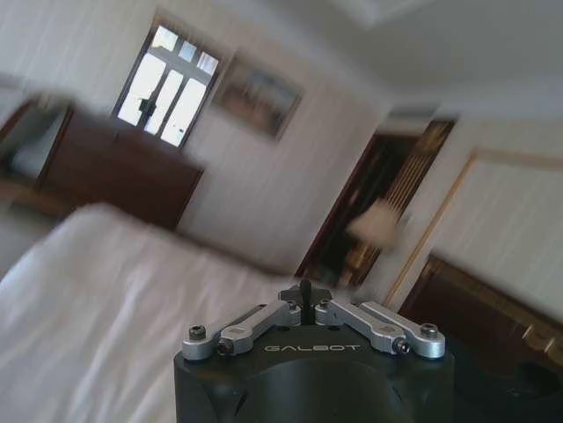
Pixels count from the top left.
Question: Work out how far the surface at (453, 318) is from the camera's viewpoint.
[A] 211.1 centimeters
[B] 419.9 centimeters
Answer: [A] 211.1 centimeters

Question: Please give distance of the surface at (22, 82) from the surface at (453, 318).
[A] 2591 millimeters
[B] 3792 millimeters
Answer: [B] 3792 millimeters

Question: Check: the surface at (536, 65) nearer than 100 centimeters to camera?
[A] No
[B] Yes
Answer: [A] No

